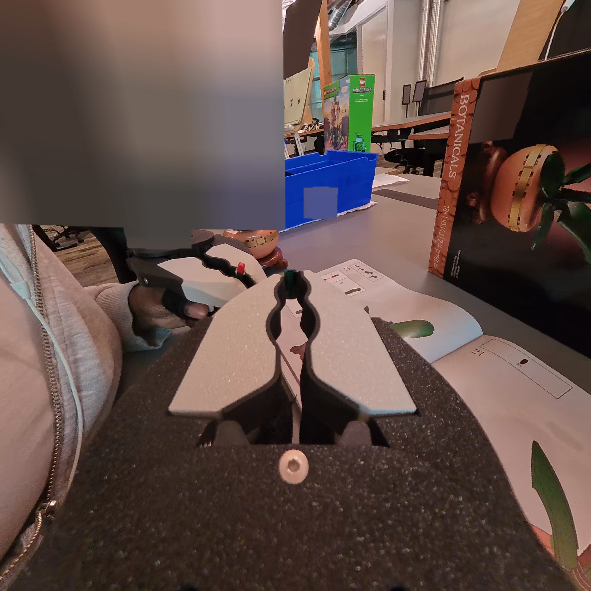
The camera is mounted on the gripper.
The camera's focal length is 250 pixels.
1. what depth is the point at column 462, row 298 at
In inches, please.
10.6 in, roughly.
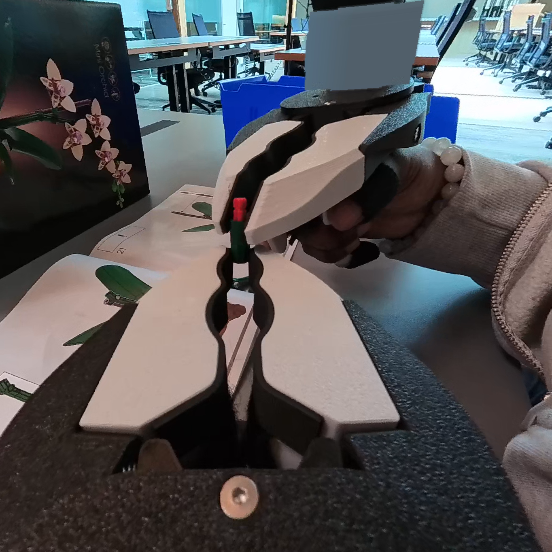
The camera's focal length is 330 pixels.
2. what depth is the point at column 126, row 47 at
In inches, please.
11.9 in, roughly.
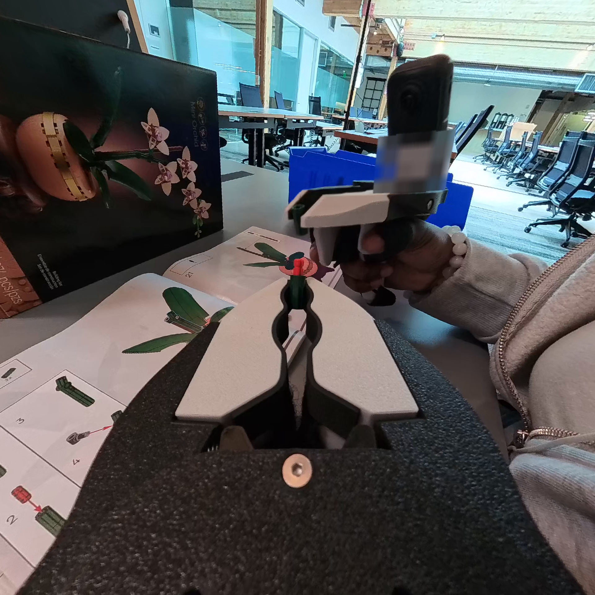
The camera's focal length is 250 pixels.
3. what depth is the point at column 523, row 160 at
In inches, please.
196.2 in, roughly.
